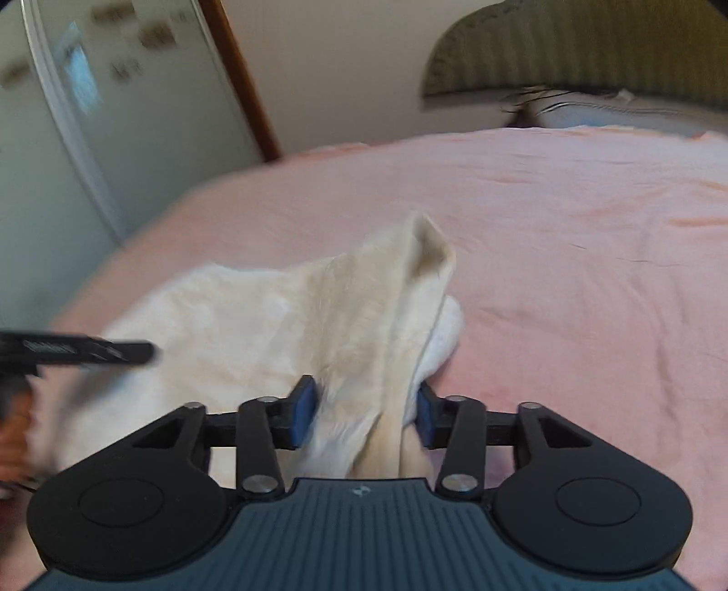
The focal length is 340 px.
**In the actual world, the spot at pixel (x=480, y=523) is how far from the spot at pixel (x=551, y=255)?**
267 millimetres

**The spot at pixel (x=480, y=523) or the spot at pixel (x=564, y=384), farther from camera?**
the spot at pixel (x=564, y=384)

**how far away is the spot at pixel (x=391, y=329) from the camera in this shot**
148 millimetres

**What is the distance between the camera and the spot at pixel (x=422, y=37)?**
994 millimetres

